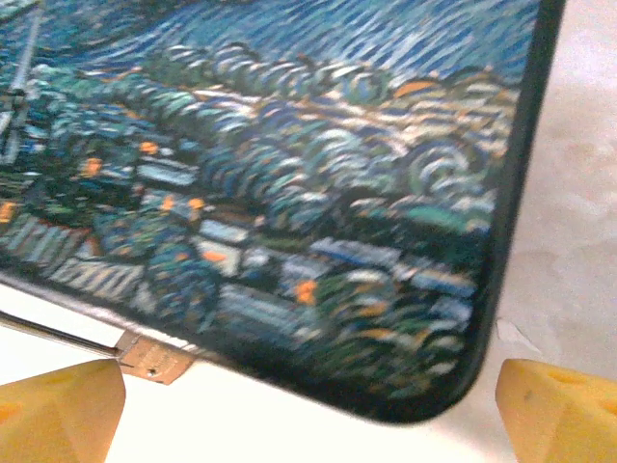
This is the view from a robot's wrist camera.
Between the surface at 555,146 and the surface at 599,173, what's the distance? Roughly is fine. Approximately 16 millimeters.
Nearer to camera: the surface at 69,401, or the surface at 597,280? The surface at 69,401.
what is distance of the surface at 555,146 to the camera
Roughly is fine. Approximately 133 millimeters.
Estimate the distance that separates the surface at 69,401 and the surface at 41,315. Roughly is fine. Approximately 131 millimeters.
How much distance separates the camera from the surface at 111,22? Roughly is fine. Approximately 81 millimeters.
